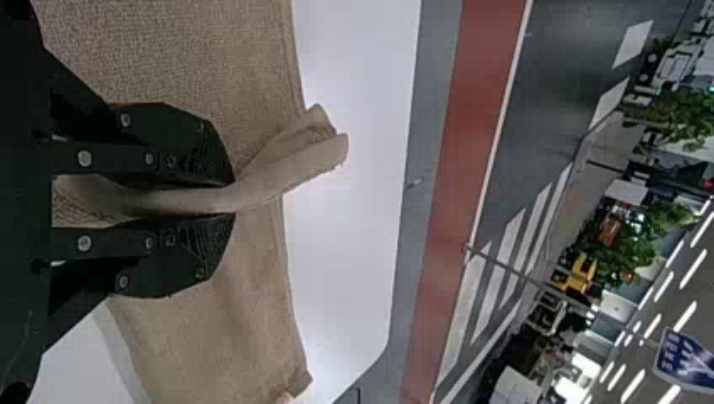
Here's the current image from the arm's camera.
1. Check whether the spot at pixel x=583, y=19 lies at a greater depth than the spot at pixel x=531, y=239.
(1) Yes
(2) No
2
2. Check whether the spot at pixel x=435, y=46 lies at a greater depth than the spot at pixel x=590, y=118.
(1) Yes
(2) No
2
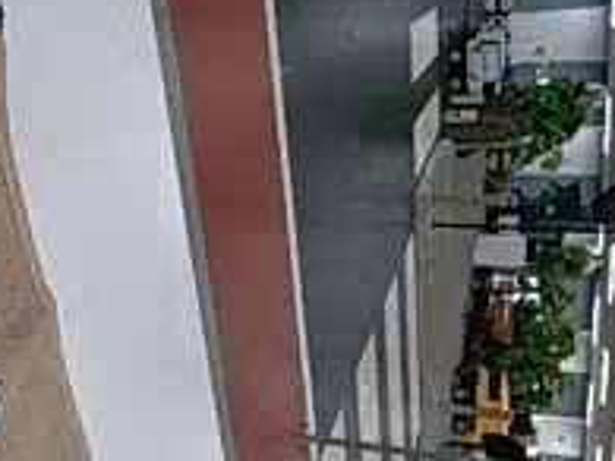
3. Check whether the spot at pixel x=200, y=371 lies at a greater depth than the spot at pixel x=376, y=431.
(1) No
(2) Yes
1
4. Check whether the spot at pixel x=111, y=367 lies at a greater depth than the spot at pixel x=67, y=14.
(1) No
(2) Yes
2
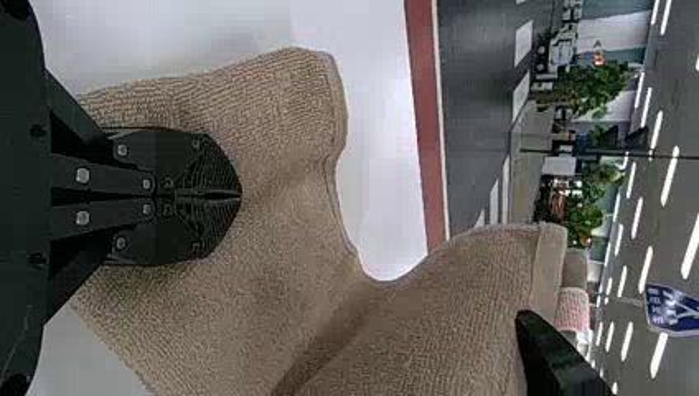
5. Check whether the spot at pixel x=488, y=106 lies at a greater depth than the spot at pixel x=554, y=353.
(1) Yes
(2) No
1
